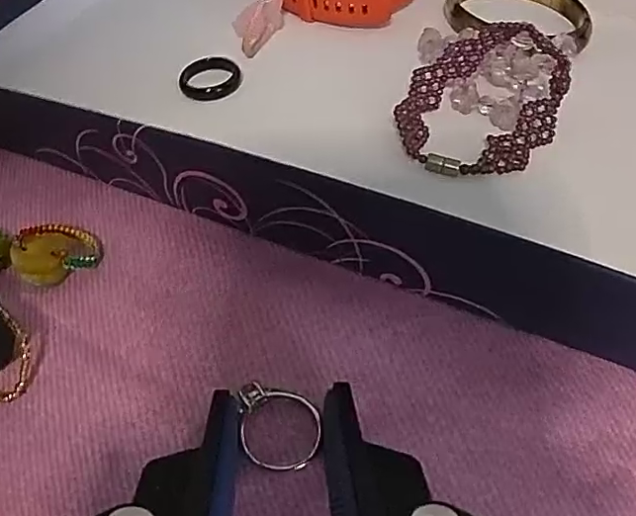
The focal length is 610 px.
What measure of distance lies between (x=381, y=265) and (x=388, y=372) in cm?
2.7

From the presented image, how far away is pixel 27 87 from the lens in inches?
8.40

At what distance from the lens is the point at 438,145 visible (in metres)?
0.185

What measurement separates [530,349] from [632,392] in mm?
29

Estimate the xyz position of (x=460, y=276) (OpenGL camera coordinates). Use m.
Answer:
(0.033, -0.004, -0.137)

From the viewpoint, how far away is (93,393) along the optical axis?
0.135 metres

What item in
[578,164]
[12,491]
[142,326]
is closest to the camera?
[12,491]

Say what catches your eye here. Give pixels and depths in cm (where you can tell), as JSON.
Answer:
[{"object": "purple beaded bracelet", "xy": [482, 109]}, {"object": "dark blue tray", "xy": [273, 208], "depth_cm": 15.0}, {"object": "thin silver ring", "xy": [278, 433]}, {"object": "black ring", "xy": [211, 79]}]

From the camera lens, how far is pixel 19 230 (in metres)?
0.169

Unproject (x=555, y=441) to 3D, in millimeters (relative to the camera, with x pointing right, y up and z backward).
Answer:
(53, -40, -124)

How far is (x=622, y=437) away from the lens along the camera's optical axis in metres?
0.124

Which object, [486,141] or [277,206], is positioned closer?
[277,206]

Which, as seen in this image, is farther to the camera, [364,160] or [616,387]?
[364,160]

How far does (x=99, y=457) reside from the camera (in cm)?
12.4

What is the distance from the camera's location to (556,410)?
0.129 meters

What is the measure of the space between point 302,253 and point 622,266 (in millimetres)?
89

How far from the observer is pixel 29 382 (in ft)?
0.448

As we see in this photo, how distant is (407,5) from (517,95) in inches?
3.10
